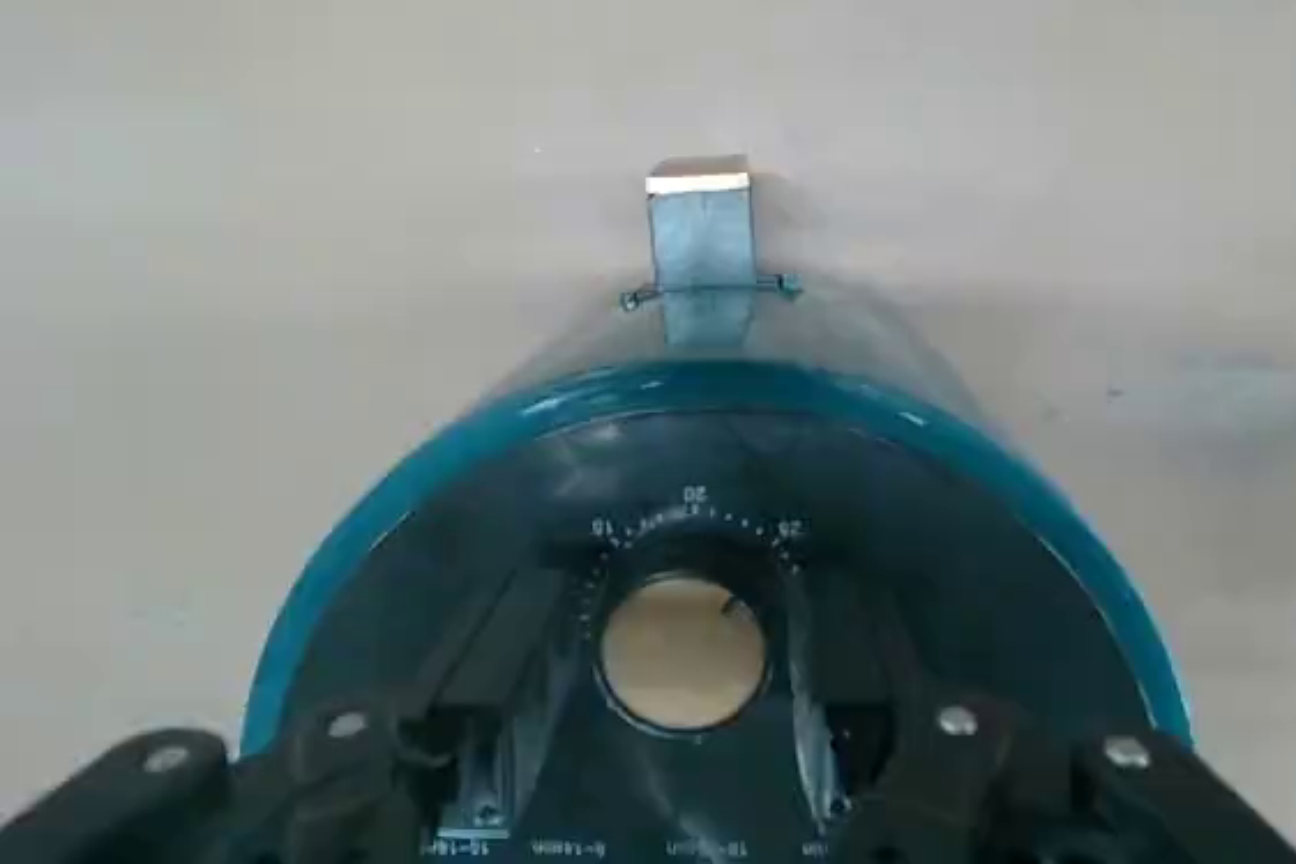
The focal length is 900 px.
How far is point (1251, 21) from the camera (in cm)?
41.8
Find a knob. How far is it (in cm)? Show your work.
Position in the image: (686, 650)
Opposite edges: (682, 732), (693, 514)
Size in the image = sqrt((693 - 682)^2 + (732 - 514)^2) = 218 px
Physical size: about 4.1 cm
Depth = focal length * physical size / size in the image = 900 * 4.1 / 218 = 16.9 cm
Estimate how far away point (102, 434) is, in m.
0.46
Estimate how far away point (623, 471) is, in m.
0.18
